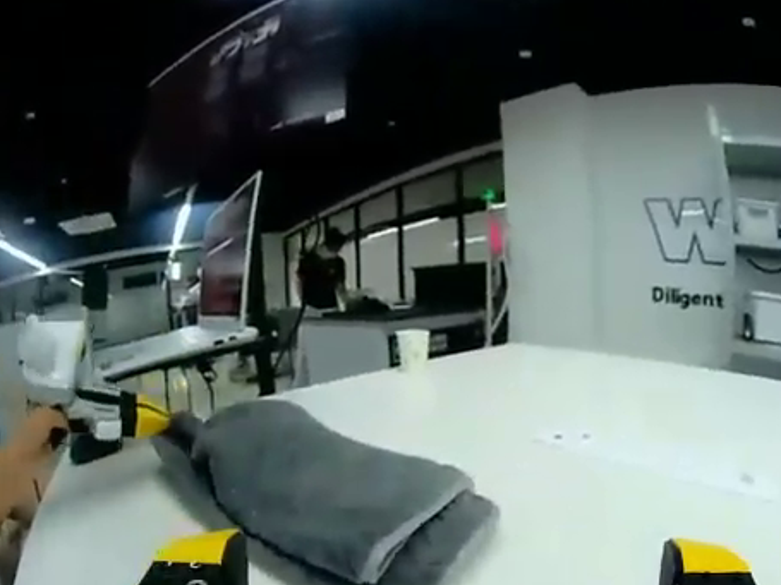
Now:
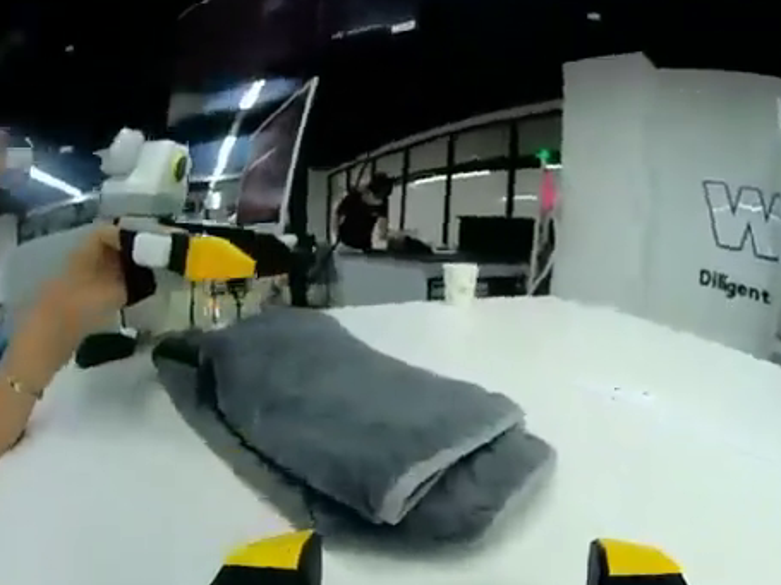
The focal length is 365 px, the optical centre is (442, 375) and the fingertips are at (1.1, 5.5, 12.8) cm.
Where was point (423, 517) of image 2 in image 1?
[393, 575]
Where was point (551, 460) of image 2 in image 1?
[494, 516]
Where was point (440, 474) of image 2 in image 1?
[405, 541]
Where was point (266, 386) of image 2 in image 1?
[257, 480]
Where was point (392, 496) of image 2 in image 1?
[369, 563]
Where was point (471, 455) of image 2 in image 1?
[426, 523]
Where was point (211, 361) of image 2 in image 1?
[206, 457]
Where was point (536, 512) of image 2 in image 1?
[485, 560]
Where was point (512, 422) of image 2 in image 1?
[459, 490]
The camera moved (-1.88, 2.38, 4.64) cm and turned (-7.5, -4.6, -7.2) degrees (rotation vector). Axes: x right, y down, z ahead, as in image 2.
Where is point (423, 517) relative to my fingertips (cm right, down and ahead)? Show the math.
Match in image 1: (393, 575)
Lens distortion: too large to triangulate
Depth by eye ≈ 16.3 cm
Right of the camera ≈ -0.9 cm
Down from the camera ≈ 6.7 cm
From the fingertips = (right, down, depth) - fingertips = (-0.9, 6.7, 16.3) - (1.1, 5.5, 12.8) = (-2.0, 1.2, 3.5) cm
Between the fingers? no
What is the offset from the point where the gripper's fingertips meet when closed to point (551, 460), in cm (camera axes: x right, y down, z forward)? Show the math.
Match in image 1: (494, 516)
Lens distortion: too large to triangulate
Depth by eye ≈ 21.4 cm
Right of the camera ≈ 6.8 cm
Down from the camera ≈ 5.2 cm
From the fingertips = (right, down, depth) - fingertips = (6.8, 5.2, 21.4) - (1.1, 5.5, 12.8) = (5.7, -0.3, 8.6) cm
Between the fingers? no
